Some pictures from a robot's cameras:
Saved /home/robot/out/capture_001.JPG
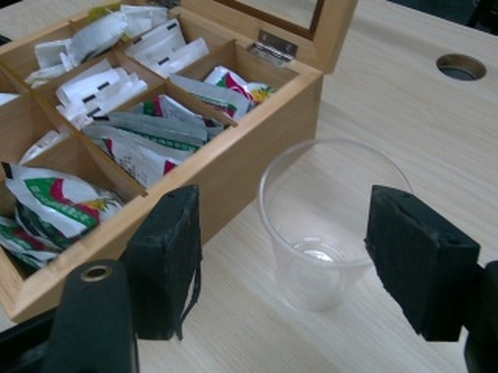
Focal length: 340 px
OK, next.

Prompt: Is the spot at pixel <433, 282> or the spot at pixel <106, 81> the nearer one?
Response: The spot at pixel <433, 282>.

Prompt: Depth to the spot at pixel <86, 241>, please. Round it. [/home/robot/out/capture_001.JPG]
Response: 7 inches.

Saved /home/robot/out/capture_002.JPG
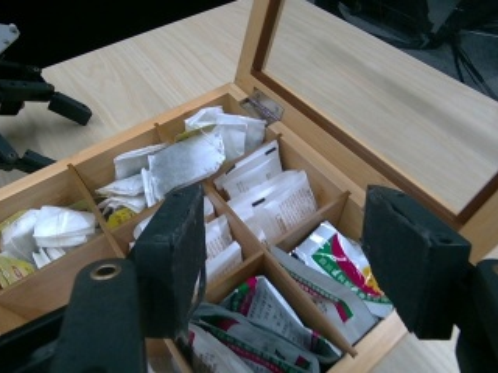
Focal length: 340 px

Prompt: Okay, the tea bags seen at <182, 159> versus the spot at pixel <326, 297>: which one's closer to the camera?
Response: The spot at pixel <326, 297>.

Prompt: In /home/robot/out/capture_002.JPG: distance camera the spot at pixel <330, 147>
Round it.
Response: 9 inches.

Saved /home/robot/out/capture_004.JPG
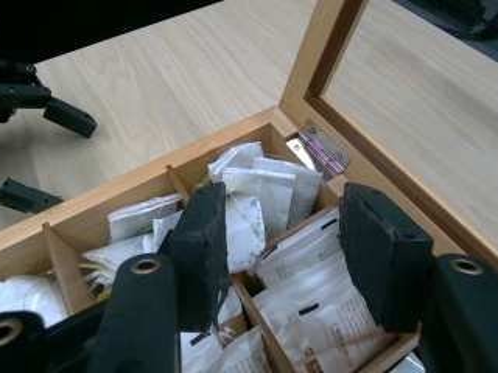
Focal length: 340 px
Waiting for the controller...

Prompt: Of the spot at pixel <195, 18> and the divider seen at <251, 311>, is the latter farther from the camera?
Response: Nope.

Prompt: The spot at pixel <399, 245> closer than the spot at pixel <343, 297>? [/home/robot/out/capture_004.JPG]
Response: Yep.

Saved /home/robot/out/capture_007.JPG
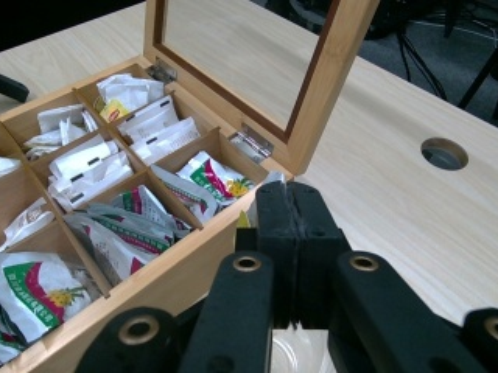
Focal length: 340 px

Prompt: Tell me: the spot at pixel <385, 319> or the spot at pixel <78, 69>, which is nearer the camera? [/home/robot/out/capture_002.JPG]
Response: The spot at pixel <385, 319>.

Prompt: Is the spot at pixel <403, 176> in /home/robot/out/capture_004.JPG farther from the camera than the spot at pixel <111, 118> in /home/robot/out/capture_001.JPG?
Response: Nope.

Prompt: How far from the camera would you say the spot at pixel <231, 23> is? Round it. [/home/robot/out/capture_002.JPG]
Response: 20 inches.

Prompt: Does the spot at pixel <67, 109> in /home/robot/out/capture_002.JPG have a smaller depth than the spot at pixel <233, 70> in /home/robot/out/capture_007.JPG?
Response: Nope.

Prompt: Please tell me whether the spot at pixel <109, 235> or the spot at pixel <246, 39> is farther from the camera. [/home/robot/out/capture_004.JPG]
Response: The spot at pixel <246, 39>.

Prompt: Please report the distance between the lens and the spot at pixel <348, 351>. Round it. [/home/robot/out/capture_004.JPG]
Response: 7 inches.

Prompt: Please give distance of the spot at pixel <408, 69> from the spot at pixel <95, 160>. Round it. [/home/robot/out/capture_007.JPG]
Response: 62 inches.

